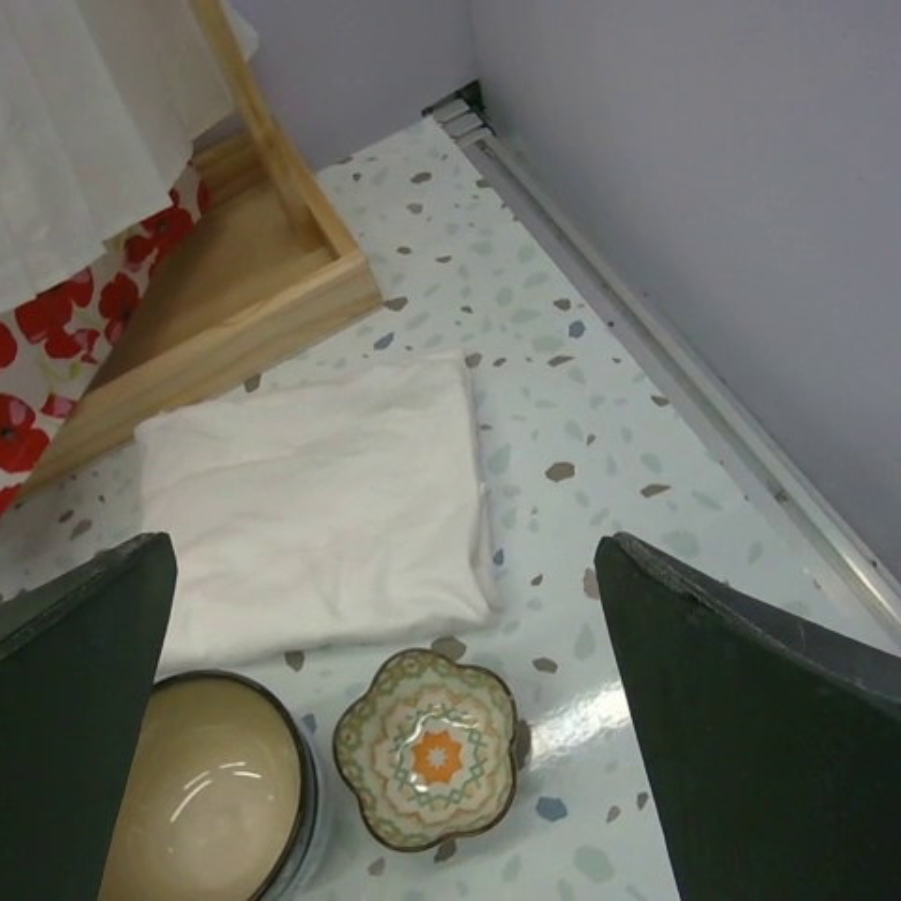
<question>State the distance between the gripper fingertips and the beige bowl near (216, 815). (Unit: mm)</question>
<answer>303 mm.</answer>
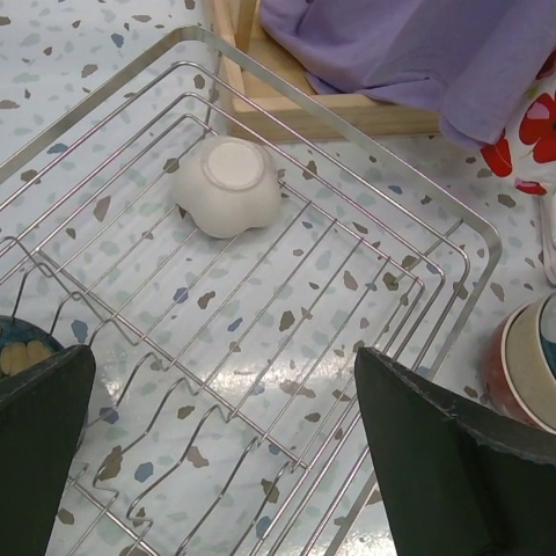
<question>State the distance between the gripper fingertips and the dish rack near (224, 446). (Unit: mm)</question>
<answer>233 mm.</answer>
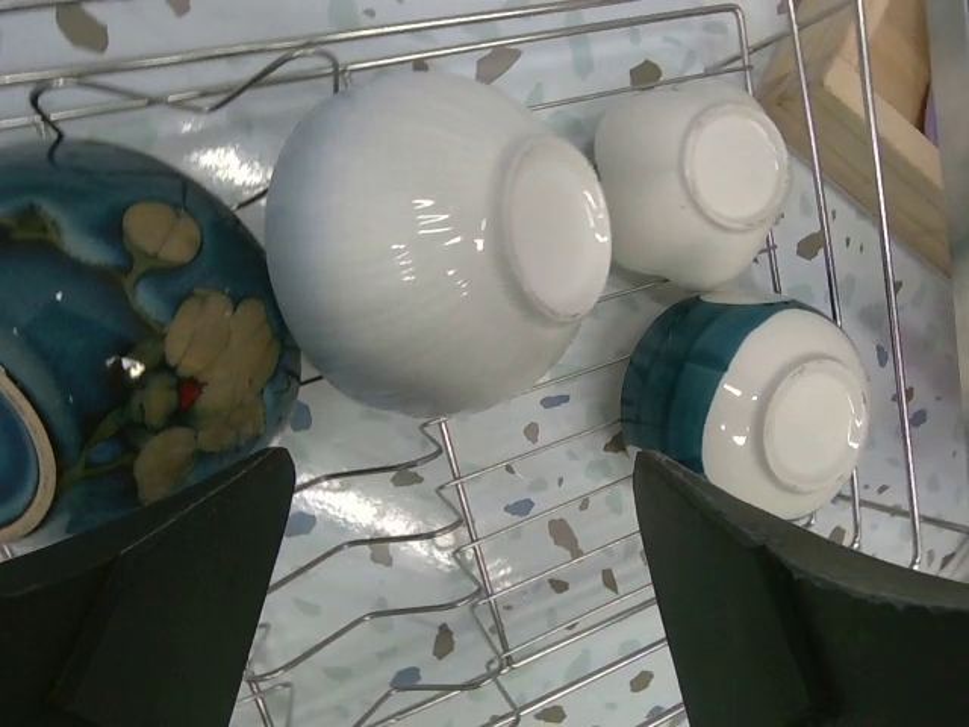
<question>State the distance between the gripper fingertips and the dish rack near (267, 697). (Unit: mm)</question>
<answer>208 mm.</answer>
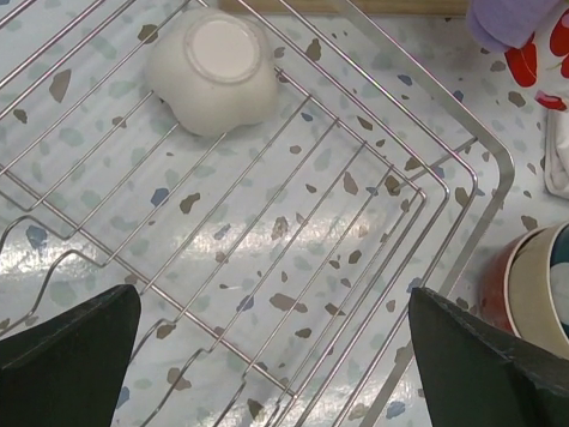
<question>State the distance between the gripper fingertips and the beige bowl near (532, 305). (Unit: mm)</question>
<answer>254 mm.</answer>
